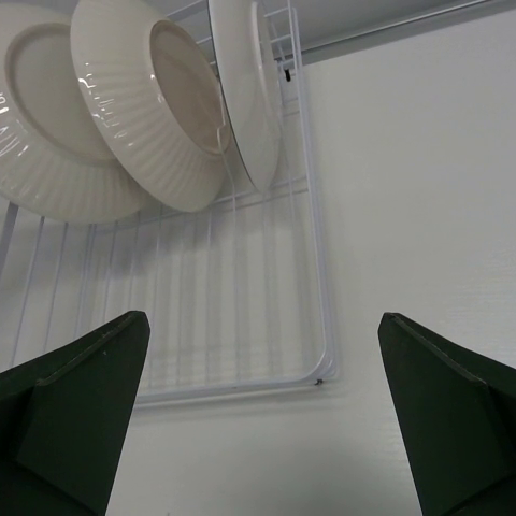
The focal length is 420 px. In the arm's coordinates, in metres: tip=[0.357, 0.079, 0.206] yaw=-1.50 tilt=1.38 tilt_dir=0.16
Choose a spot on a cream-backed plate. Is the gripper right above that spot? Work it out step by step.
Cream-backed plate: at (19, 128)
Spot straight below the gripper: (372, 415)
Offset right in the image ≈ -0.204 m
Offset up in the image ≈ 0.192 m
Image right, in the arm's axes = (cos(yaw), sin(yaw)) = (cos(-1.50), sin(-1.50)) = (0.071, -0.997)
Image up, in the arm's axes = (-sin(yaw), cos(yaw)) = (0.997, 0.071)
Move = offset right × image right + offset up × image up = -0.204 × (0.071, -0.997) + 0.192 × (0.997, 0.071) = (0.177, 0.217) m
New position = tip + move = (0.357, 0.079) + (0.177, 0.217) = (0.534, 0.296) m
Length of the move = √(0.177² + 0.217²) = 0.280 m
Lined up (within 0.02 m)? 0.280 ≥ 0.02, so no
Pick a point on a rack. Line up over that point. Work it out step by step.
Rack: at (225, 278)
Spot straight below the gripper: (372, 415)
Offset right in the image ≈ -0.128 m
Offset up in the image ≈ 0.139 m
Image right, in the arm's axes = (cos(yaw), sin(yaw)) = (cos(-1.50), sin(-1.50)) = (0.071, -0.997)
Image up, in the arm's axes = (-sin(yaw), cos(yaw)) = (0.997, 0.071)
Move = offset right × image right + offset up × image up = -0.128 × (0.071, -0.997) + 0.139 × (0.997, 0.071) = (0.129, 0.137) m
New position = tip + move = (0.357, 0.079) + (0.129, 0.137) = (0.486, 0.216) m
Length of the move = √(0.129² + 0.137²) = 0.188 m
Lined up before the move (within 0.02 m)? 0.188 ≥ 0.02, so no
